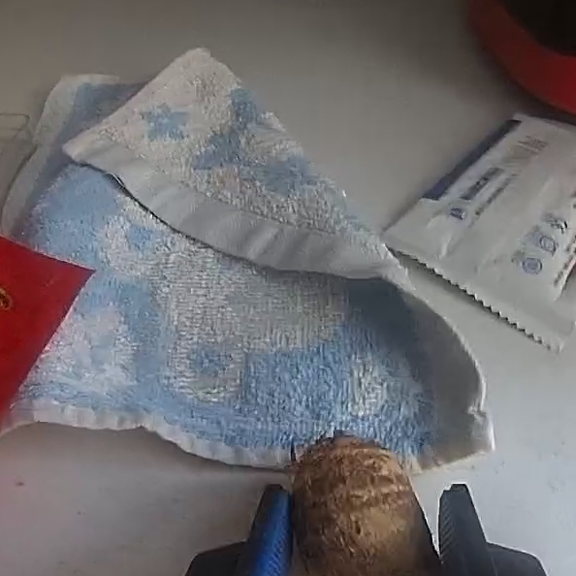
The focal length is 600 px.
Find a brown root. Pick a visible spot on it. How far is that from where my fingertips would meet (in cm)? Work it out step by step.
Where the fingertips would meet: at (368, 518), depth ≈ 12.9 cm
Brown root: at (364, 548), depth ≈ 10.9 cm
Ahead = object depth - fingertip depth = 10.9 - 12.9 = -2.0 cm
Right of the fingertips ≈ -0.1 cm
Down from the fingertips ≈ 0.0 cm
Total distance = √(ahead² + right² + down²) = √((-2.0)² + (-0.1)² + 0.0²) = 2.0 cm
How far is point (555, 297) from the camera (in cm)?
17.9
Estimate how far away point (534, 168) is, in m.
0.213
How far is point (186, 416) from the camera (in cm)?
14.8
